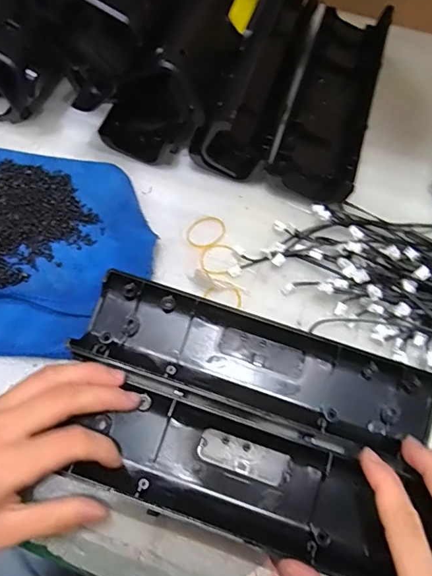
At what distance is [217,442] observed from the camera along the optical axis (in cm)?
31.3

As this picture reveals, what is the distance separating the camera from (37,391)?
0.274 m

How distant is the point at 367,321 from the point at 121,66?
25.6cm

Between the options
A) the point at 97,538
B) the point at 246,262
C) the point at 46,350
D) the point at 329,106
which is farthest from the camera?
the point at 329,106

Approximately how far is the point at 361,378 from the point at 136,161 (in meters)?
0.258

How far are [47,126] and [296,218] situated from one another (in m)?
0.244

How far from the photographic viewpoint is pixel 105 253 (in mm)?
370

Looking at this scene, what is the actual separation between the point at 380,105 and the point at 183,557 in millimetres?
425

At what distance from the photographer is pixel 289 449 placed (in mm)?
314

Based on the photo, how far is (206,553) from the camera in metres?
0.286

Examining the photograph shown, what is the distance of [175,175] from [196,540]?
0.928 feet

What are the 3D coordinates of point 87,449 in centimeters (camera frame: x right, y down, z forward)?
(-7.3, 9.1, 26.6)

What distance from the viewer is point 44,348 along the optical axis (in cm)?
33.7

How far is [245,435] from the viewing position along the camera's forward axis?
0.316m

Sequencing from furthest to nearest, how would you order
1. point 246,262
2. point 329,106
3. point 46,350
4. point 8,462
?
1. point 329,106
2. point 246,262
3. point 46,350
4. point 8,462

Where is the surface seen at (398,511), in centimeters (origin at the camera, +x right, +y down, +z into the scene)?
(9.7, 11.8, 25.0)

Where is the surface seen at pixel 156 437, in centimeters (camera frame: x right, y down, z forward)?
(-3.9, 9.8, 30.9)

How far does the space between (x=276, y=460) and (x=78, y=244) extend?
219 millimetres

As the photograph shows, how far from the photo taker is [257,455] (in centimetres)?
31.2

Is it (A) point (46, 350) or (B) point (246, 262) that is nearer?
(A) point (46, 350)

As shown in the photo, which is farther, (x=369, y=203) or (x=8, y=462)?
(x=369, y=203)

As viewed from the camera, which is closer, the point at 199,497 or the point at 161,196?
the point at 199,497

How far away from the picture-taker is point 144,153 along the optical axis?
41.3 centimetres
